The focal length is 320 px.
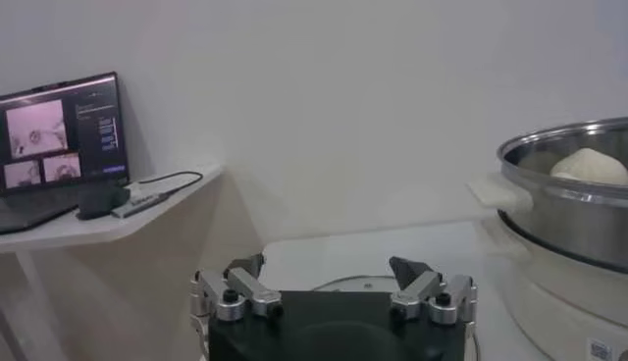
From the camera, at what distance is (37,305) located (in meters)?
0.926

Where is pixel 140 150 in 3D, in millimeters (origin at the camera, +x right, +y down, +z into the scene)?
(-423, -76, 776)

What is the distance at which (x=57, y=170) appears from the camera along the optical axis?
757 millimetres

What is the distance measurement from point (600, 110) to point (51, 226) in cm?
97.7

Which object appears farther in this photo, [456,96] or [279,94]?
[279,94]

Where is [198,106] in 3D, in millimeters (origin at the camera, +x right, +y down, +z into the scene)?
(-264, -171, 727)

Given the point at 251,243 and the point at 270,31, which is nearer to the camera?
the point at 270,31

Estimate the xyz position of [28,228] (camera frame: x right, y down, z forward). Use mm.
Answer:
(-455, 73, 507)

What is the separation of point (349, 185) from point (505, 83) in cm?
36.6

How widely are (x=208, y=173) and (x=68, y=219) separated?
0.810 feet

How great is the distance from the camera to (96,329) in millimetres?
945

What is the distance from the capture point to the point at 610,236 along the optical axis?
0.857ft

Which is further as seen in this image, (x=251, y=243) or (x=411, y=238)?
(x=251, y=243)

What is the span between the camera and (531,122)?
62.8 centimetres

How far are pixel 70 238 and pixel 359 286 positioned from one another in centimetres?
43.4

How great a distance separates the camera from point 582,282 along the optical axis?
291 mm

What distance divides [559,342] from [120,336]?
106.7cm

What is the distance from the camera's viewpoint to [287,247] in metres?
0.726

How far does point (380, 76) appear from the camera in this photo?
25.64 inches

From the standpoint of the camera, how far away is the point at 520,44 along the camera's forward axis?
1.960 feet

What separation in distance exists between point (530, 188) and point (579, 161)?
0.484ft
